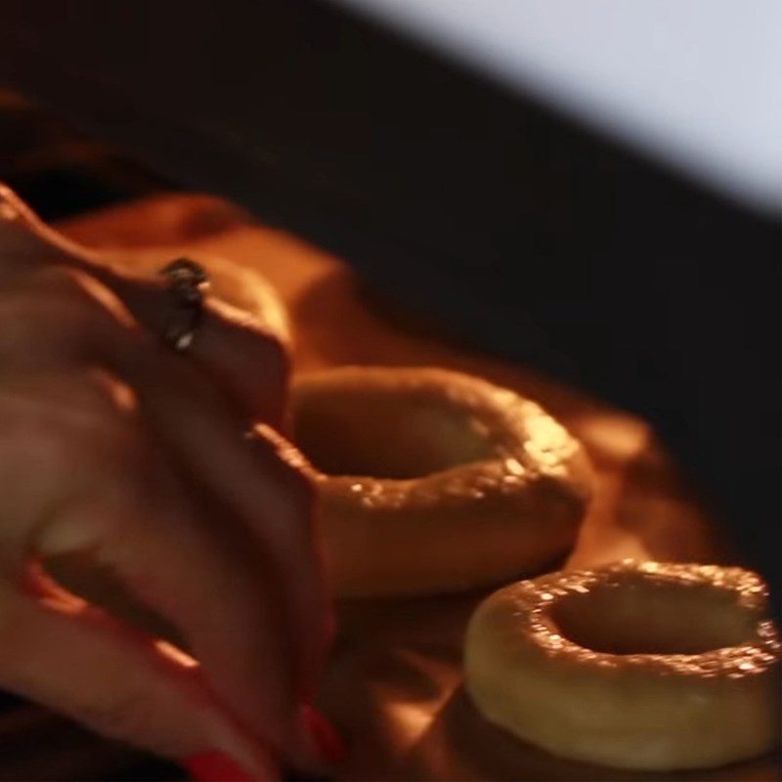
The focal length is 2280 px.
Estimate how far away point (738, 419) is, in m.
0.27
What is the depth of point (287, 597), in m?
0.39
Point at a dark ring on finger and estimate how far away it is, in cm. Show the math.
Location: (184, 301)
Endpoints: (181, 350), (187, 258)
Size in pixels = √((187 - 181)² + (350 - 258)²) = 92 px
Real size ≈ 1.6 cm
Depth = focal length × real size / size in pixels = 2280 × 1.6 / 92 = 39.7 cm
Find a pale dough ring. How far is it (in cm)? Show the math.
Location: (435, 478)
Endpoints: (294, 437), (582, 516)
Size in pixels = √((582 - 294)² + (516 - 437)²) = 299 px
Real size ≈ 6.5 cm
Depth = focal length × real size / size in pixels = 2280 × 6.5 / 299 = 49.6 cm
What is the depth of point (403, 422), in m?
0.53
